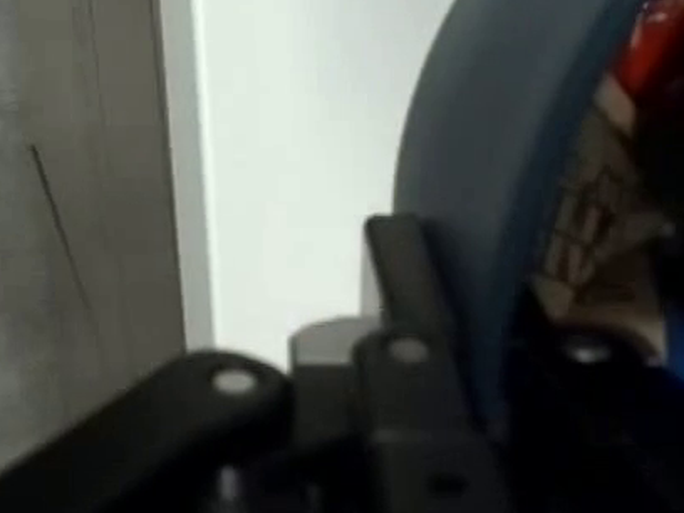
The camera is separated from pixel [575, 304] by 0.189 meters.
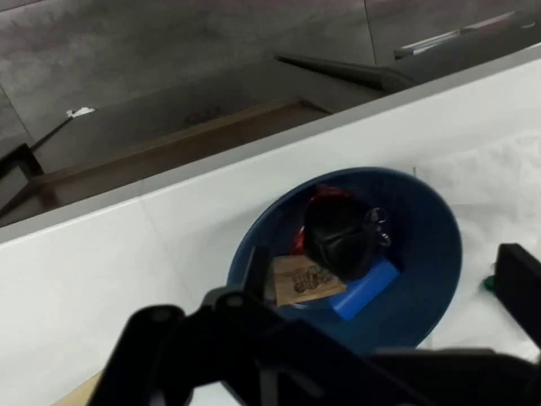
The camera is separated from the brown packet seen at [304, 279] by 0.328 meters.
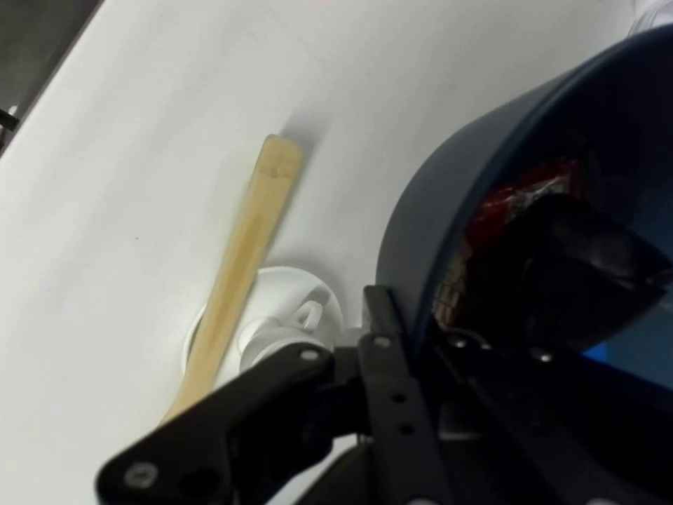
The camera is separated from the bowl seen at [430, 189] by 0.156 meters.
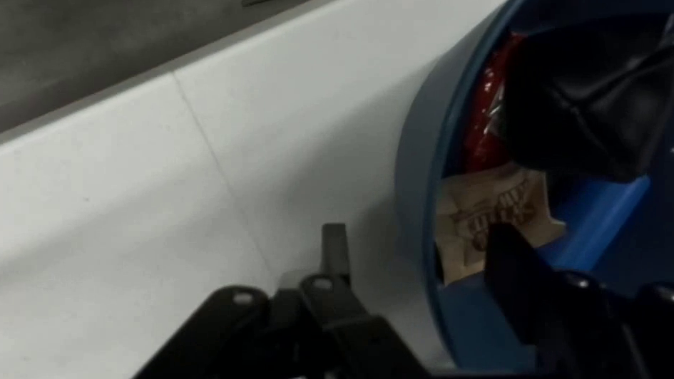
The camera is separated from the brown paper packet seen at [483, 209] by 0.214 meters.
